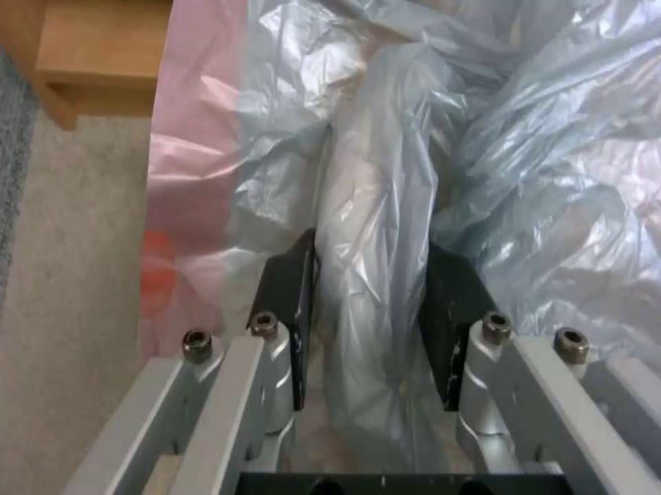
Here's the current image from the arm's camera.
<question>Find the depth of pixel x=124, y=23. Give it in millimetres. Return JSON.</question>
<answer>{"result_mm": 331}</answer>
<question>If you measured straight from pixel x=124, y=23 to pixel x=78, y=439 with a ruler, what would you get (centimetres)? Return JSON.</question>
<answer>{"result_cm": 30.1}</answer>
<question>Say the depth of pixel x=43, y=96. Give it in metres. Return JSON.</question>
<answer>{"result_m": 0.327}</answer>
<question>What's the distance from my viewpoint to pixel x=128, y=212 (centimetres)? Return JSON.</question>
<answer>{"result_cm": 35.8}</answer>
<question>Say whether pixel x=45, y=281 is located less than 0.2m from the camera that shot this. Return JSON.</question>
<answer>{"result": false}</answer>
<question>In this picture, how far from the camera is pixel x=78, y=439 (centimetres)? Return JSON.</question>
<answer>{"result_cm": 30.3}</answer>
